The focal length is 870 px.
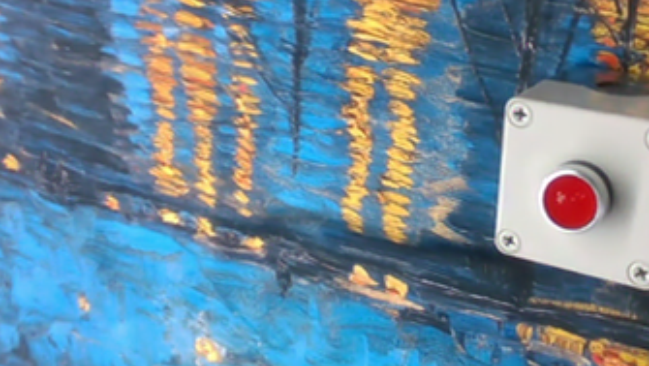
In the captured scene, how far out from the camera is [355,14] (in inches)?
19.63

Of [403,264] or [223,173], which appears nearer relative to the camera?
[403,264]

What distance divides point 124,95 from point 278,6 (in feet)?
0.499

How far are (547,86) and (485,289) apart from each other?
0.518 ft

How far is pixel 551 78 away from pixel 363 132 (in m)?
0.125

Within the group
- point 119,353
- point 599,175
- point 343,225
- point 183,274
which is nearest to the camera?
point 599,175

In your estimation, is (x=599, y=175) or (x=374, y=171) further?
(x=374, y=171)

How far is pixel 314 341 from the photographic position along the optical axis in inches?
23.37

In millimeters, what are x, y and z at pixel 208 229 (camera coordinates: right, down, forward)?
(-79, 32, 618)

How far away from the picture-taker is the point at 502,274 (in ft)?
1.629

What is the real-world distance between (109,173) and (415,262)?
0.251 m

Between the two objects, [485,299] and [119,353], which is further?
[119,353]

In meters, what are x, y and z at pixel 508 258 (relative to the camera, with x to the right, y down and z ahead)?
(0.104, 0.043, 0.491)

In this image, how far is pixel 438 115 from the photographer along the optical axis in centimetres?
48.9

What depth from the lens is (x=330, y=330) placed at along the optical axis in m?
0.583

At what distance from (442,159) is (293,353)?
0.192 metres

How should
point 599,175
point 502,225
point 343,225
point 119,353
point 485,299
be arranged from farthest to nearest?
point 119,353, point 343,225, point 485,299, point 502,225, point 599,175

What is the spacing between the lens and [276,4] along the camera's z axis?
0.527 metres

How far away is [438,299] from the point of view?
0.527 metres

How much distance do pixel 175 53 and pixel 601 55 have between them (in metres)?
0.285

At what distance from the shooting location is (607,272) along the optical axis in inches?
14.63

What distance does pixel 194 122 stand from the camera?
1.951 ft

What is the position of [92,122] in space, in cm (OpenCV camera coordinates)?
(-16.4, -4.3, 65.0)
